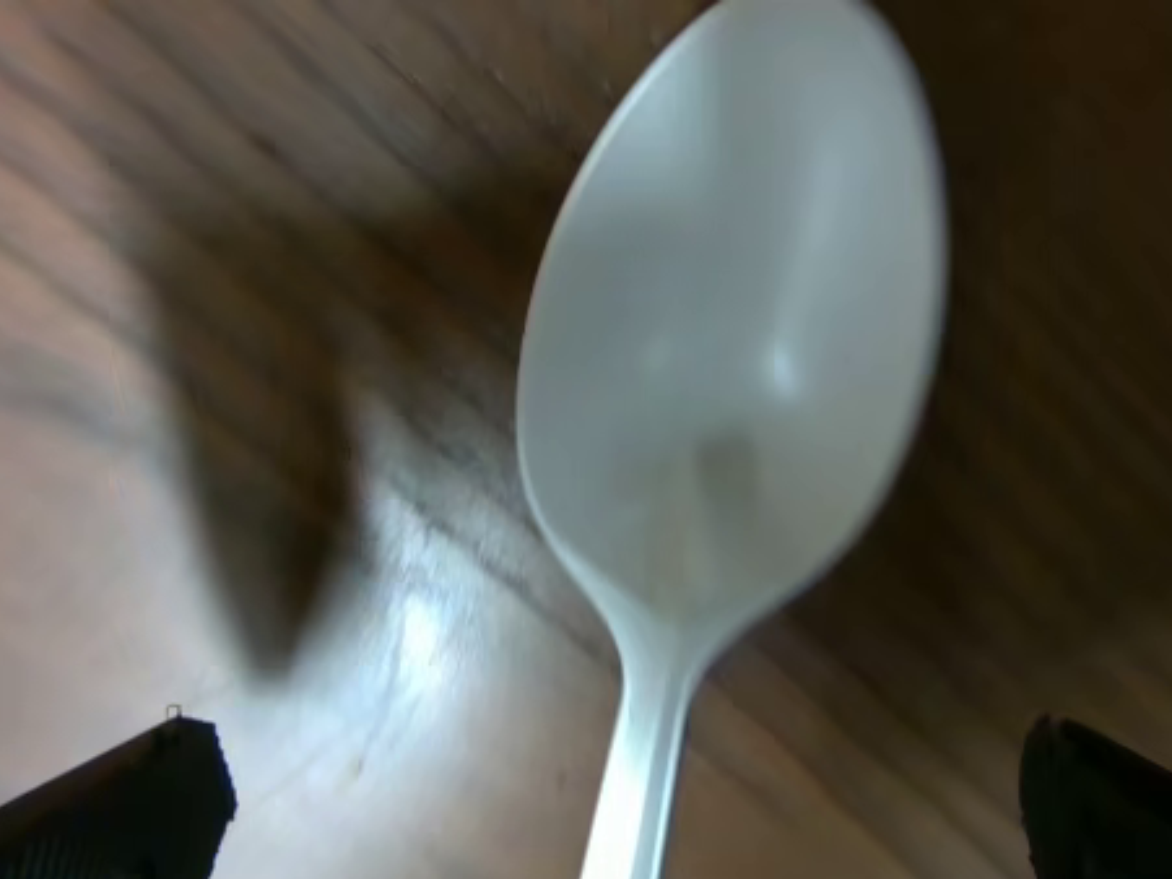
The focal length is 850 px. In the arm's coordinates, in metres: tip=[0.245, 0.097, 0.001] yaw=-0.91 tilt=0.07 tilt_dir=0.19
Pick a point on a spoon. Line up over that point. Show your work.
Spoon: pixel (739, 310)
Where the gripper would land: (610, 695)
Offset right in the picture ≈ 0.012 m
Offset up in the picture ≈ 0.050 m
Picture right, in the arm's axes = (cos(yaw), sin(yaw)) = (cos(-0.91), sin(-0.91)) = (0.614, -0.790)
Picture up, in the arm's axes = (-sin(yaw), cos(yaw)) = (0.790, 0.614)
Move = offset right · picture right + offset up · picture up = 0.012 · (0.614, -0.790) + 0.050 · (0.790, 0.614) = (0.047, 0.021) m
Target = tip + move = (0.245, 0.097) + (0.047, 0.021) = (0.292, 0.118) m
Distance to move = √(0.047² + 0.021²) = 0.051 m
Already lined up (within 0.02 m)? 0.051 ≥ 0.02, so no
